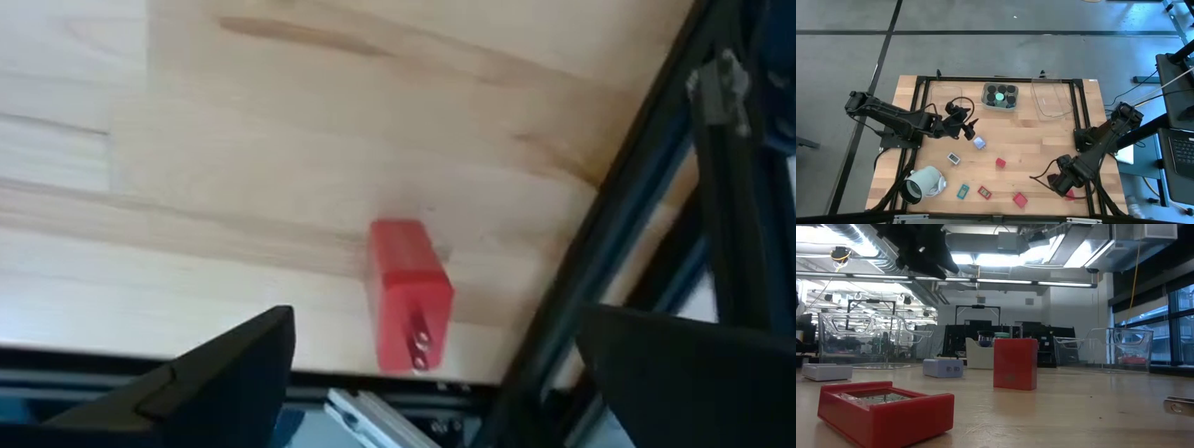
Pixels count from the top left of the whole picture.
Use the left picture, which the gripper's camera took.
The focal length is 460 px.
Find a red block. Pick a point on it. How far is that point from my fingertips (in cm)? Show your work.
Where the fingertips would meet: pixel (443, 327), depth ≈ 10.9 cm
Red block: pixel (409, 294), depth ≈ 18.0 cm
Ahead = object depth - fingertip depth = 18.0 - 10.9 = 7.1 cm
Right of the fingertips ≈ -0.7 cm
Down from the fingertips ≈ -0.1 cm
Total distance = sqrt(ahead^2 + right^2 + down^2) = sqrt(7.1^2 + (-0.7)^2 + (-0.1)^2) = 7.1 cm
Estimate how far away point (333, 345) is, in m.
0.255
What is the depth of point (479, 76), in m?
0.191
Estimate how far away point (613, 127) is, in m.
0.214
